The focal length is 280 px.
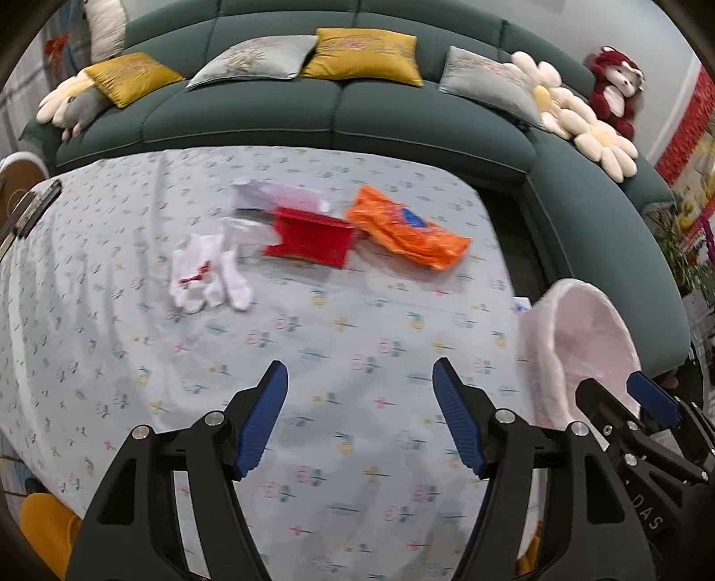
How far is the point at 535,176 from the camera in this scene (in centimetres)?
73.8

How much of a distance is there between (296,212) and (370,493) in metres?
0.270

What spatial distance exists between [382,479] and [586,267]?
0.683 m

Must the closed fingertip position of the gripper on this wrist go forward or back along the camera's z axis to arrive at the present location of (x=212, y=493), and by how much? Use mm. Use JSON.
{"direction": "back", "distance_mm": 85}

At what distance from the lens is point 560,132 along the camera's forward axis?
890 mm

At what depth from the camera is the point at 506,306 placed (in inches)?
11.42

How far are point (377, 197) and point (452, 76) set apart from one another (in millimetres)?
909

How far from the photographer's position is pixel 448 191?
0.395 meters

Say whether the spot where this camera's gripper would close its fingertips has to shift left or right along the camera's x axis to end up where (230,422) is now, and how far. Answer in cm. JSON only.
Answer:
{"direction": "left", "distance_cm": 4.0}

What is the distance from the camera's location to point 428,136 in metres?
0.726

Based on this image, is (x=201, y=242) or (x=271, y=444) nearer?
(x=271, y=444)

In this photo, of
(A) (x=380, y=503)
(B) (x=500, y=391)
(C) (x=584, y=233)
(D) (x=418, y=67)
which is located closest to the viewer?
(A) (x=380, y=503)

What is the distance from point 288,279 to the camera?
275 millimetres

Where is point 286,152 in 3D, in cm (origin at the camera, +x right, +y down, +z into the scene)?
(-11.8, -22.5, 40.0)

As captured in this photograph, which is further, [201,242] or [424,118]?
[424,118]

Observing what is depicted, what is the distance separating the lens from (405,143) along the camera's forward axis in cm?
74.5

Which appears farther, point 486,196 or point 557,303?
point 486,196

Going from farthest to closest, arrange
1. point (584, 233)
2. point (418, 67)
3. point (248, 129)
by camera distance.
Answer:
1. point (418, 67)
2. point (248, 129)
3. point (584, 233)

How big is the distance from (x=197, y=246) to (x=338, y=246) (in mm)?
154

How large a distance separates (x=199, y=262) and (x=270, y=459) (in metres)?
0.200

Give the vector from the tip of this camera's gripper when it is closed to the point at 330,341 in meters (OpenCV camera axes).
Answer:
(-0.025, 0.011, 0.115)

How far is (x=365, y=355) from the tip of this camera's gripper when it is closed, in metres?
0.115

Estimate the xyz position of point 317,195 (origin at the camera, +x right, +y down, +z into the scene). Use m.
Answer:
(-0.047, -0.109, 0.303)

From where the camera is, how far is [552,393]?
0.210m

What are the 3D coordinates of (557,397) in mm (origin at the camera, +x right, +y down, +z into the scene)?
(197, 107, 205)

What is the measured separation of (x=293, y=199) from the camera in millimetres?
295

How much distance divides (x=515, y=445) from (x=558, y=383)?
0.717 ft
